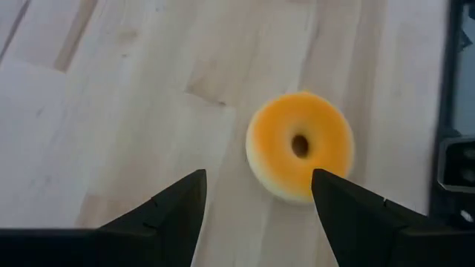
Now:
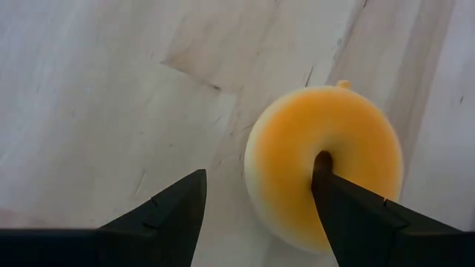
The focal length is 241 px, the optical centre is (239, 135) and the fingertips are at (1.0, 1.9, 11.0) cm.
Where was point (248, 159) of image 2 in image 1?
[248, 150]
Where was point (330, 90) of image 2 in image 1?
[296, 93]
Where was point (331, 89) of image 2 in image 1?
[296, 92]
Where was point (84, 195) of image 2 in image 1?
[142, 183]
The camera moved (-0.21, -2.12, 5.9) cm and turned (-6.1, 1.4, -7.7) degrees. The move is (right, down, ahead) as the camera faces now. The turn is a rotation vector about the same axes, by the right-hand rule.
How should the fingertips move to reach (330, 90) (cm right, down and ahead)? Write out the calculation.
In image 1: (296, 93)
Lens distortion: small
Corrected for the turn = (296, 93) rotated by (6.1, -1.4, 7.7) degrees = (298, 74)
Parallax in x = 298 - 330 = -32 px
Pixels from centre = 298 - 239 = 59 px
Depth = (focal length · move right - pixels from centre · move ahead) / parallax = (241 · (-0.21) - 59 · 5.9) / (-32) = (-50.61 - 348.1) / (-32) = -398.71 / (-32) = 12.5 cm
Right of the camera = (x - centre x) · depth / focal length = (330 - 239) · 12.5 / 241 = 4.7 cm
Down from the camera = (y - centre y) · depth / focal length = (90 - 135) · 12.5 / 241 = -2.3 cm
Offset = (right, down, depth) - fingertips = (4.7, -2.3, 12.5) - (1.0, 1.9, 11.0) = (3.7, -4.2, 1.5) cm
Between the fingers? no
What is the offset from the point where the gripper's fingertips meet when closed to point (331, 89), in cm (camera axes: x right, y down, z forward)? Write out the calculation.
In image 1: (296, 92)
Lens distortion: small
Corrected for the turn = (296, 92) rotated by (6.1, -1.4, 7.7) degrees = (298, 73)
Parallax in x = 298 - 331 = -33 px
Pixels from centre = 298 - 239 = 59 px
Depth = (focal length · move right - pixels from centre · move ahead) / parallax = (241 · (-0.21) - 59 · 5.9) / (-33) = (-50.61 - 348.1) / (-33) = -398.71 / (-33) = 12.1 cm
Right of the camera = (x - centre x) · depth / focal length = (331 - 239) · 12.1 / 241 = 4.6 cm
Down from the camera = (y - centre y) · depth / focal length = (89 - 135) · 12.1 / 241 = -2.3 cm
Offset = (right, down, depth) - fingertips = (4.6, -2.3, 12.1) - (1.0, 1.9, 11.0) = (3.6, -4.2, 1.1) cm
Between the fingers? no
